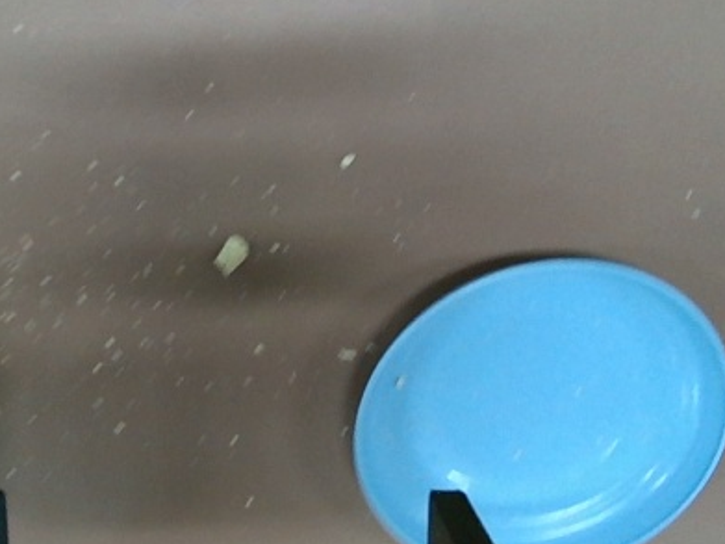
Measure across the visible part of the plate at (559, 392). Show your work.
Real size ≈ 19.3 cm
Opposite edges: (370, 384), (724, 444)
Size in the image = √((724 − 370)² + (444 − 384)²) = 359 px
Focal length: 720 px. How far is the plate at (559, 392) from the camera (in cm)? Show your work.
Distance = focal length × real size ÷ size in the image = 720 × 19.3 ÷ 359 = 38.7 cm
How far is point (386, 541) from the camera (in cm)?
43.5
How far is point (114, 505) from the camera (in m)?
0.43
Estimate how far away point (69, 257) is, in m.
0.37
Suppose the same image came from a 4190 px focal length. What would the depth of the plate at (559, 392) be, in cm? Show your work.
Distance = focal length × real size ÷ size in the image = 4190 × 19.3 ÷ 359 = 225.3 cm
